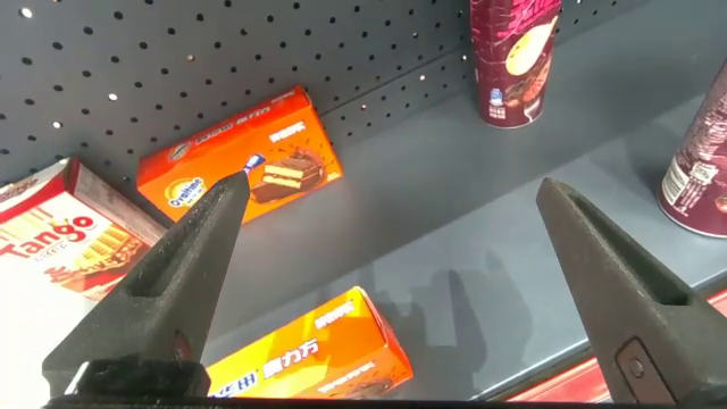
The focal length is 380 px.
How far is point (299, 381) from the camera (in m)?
0.199
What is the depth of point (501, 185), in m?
0.366
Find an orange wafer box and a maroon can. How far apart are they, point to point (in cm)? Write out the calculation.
Orange wafer box: at (268, 142), depth ≈ 36.2 cm
Maroon can: at (693, 193), depth ≈ 27.3 cm
Difference across the image ≈ 33.8 cm
Depth difference = 36.2 - 27.3 = 8.9 cm
Straight-line distance = √(difference across the image² + depth difference²) = √(33.8² + 8.9²) = 35.0 cm
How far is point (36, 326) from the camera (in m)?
0.420
